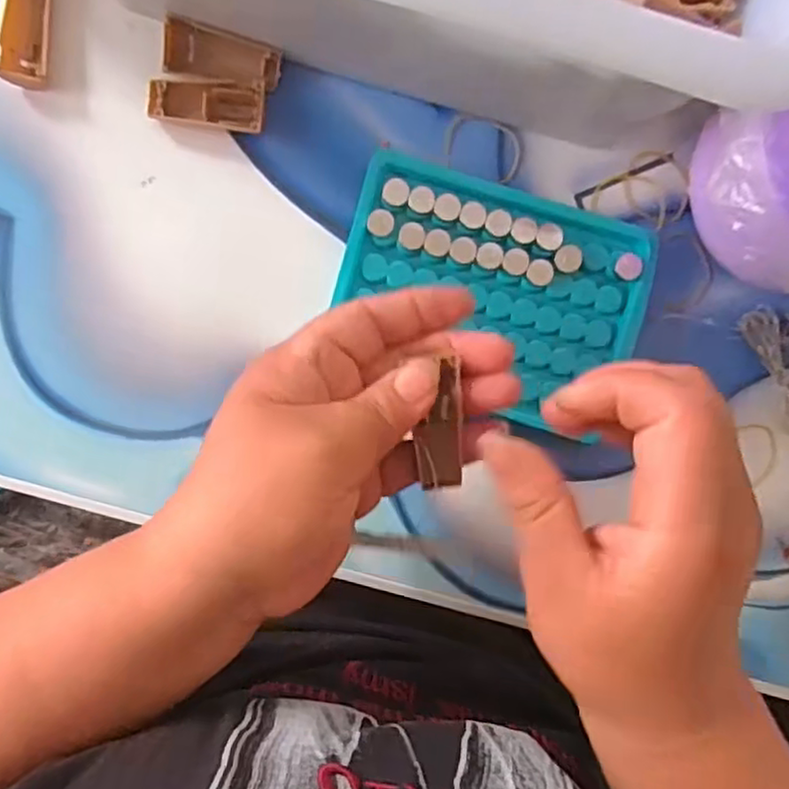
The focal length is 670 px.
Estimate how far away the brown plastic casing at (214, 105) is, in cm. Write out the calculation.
Opposite edges: (147, 94), (265, 114)
Real size: about 5.1 cm
Apparent size = sqrt((265 - 147)^2 + (114 - 94)^2) = 120 px
Depth = focal length * real size / apparent size = 670 * 5.1 / 120 = 28.5 cm
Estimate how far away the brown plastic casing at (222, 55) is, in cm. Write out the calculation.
Opposite edges: (163, 44), (281, 66)
Real size: about 5.2 cm
Apparent size = sqrt((281 - 163)^2 + (66 - 44)^2) = 120 px
Depth = focal length * real size / apparent size = 670 * 5.2 / 120 = 29.0 cm
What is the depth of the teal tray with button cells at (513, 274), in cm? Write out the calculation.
Opposite edges: (344, 253), (637, 340)
Real size: about 13.4 cm
Apparent size = sqrt((637 - 344)^2 + (340 - 253)^2) = 306 px
Depth = focal length * real size / apparent size = 670 * 13.4 / 306 = 29.3 cm
